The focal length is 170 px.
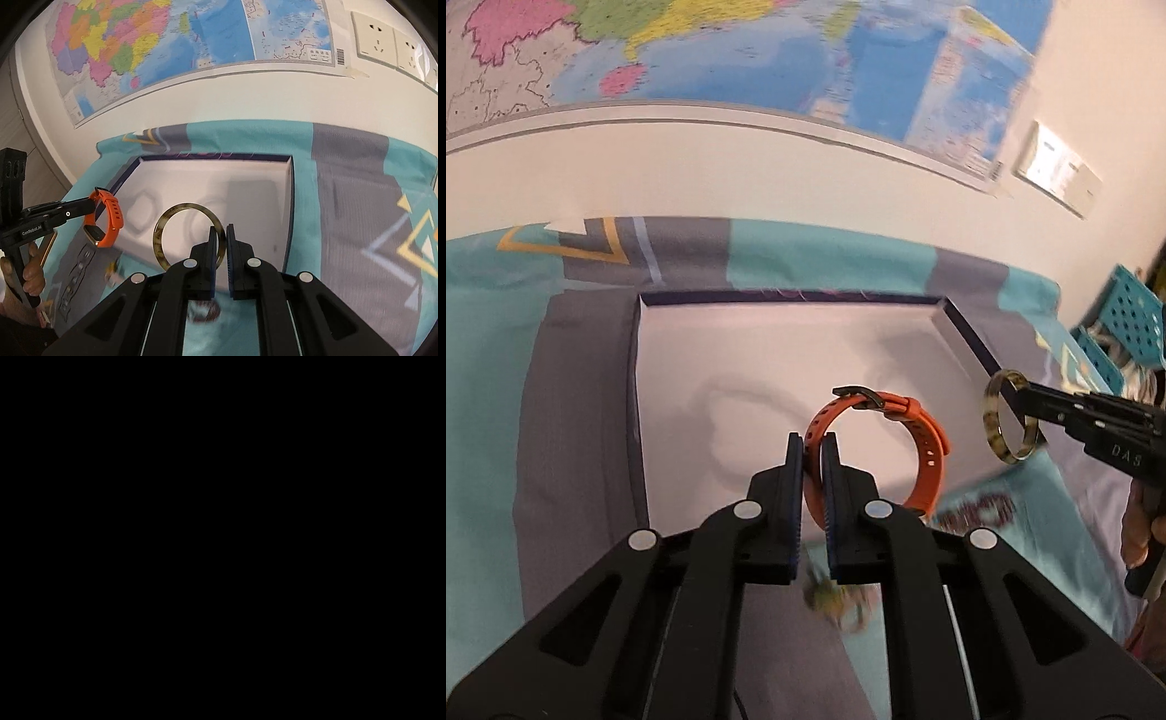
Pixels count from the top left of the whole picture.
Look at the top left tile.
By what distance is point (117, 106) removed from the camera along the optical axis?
372 millimetres

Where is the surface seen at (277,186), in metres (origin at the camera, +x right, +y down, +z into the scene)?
(0.080, -0.004, 0.226)

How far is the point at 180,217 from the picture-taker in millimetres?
226

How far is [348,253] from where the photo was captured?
0.439 ft

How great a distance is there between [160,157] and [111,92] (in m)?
0.28

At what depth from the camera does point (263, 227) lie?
0.621 feet

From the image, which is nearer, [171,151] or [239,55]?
[239,55]

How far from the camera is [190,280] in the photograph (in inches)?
2.76

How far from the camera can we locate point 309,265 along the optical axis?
0.14m

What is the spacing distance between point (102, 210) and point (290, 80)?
1.294 feet

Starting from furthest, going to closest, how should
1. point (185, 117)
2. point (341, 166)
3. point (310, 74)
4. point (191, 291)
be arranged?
1. point (185, 117)
2. point (341, 166)
3. point (310, 74)
4. point (191, 291)

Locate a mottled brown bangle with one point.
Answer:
(189, 236)

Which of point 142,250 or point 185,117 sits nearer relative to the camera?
point 142,250

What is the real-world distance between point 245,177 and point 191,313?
0.20 m

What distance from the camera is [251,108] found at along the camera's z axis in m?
0.28

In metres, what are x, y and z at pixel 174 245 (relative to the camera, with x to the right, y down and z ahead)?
(-0.057, 0.071, 0.197)

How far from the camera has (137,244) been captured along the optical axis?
0.683ft

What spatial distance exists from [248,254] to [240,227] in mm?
107
